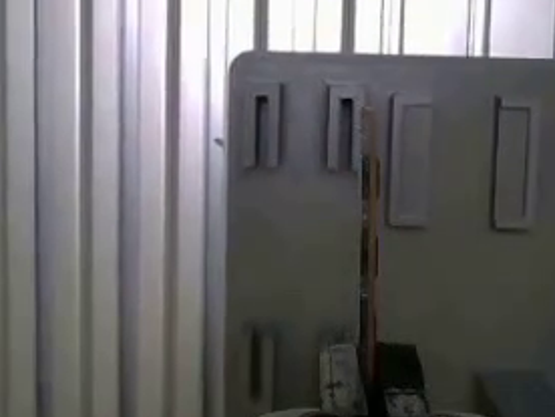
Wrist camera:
distance from camera to the grey tray @ [507, 274]: 0.362m.
depth at the ribbed counter @ [61, 274]: 0.378m.
the grey tray @ [507, 274] to the ribbed counter @ [61, 274] dist: 0.207m.
